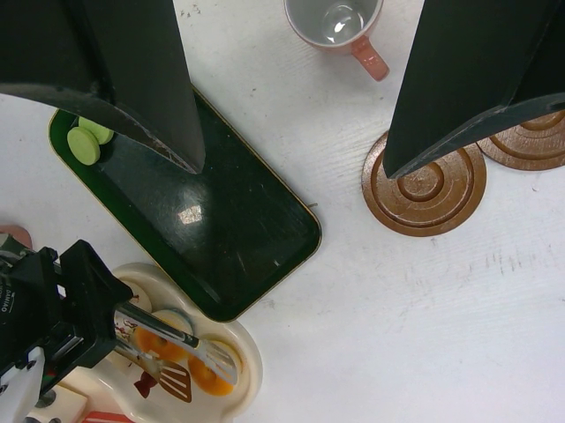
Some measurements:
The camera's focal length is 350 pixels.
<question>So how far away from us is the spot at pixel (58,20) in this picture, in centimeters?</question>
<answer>5.7 cm.</answer>
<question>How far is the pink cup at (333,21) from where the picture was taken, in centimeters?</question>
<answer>28.4 cm.</answer>
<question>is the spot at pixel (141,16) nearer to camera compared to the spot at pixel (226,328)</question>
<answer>Yes.</answer>
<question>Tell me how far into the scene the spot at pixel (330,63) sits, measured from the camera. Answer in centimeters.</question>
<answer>32.5 cm.</answer>
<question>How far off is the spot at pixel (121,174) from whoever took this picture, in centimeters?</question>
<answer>41.2 cm.</answer>
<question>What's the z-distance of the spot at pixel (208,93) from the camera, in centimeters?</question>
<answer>36.3 cm.</answer>
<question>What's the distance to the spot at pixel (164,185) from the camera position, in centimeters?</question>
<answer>40.0 cm.</answer>
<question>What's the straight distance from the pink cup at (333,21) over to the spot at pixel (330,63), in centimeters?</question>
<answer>4.5 cm.</answer>
